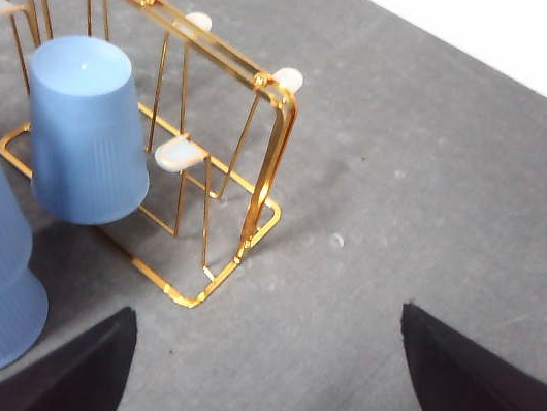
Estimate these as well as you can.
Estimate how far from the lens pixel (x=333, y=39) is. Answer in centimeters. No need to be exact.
Approx. 61 centimetres

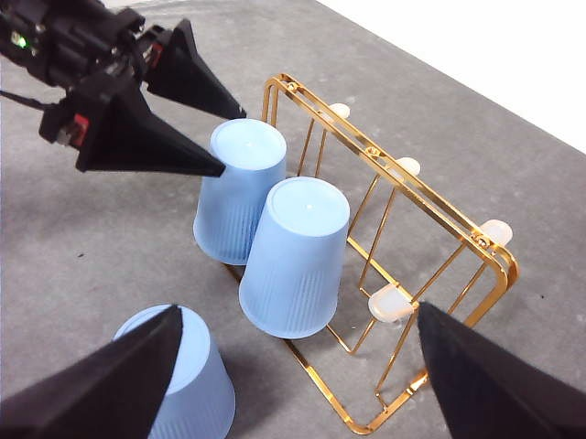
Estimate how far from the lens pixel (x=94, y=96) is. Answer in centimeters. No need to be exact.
Approx. 22 centimetres

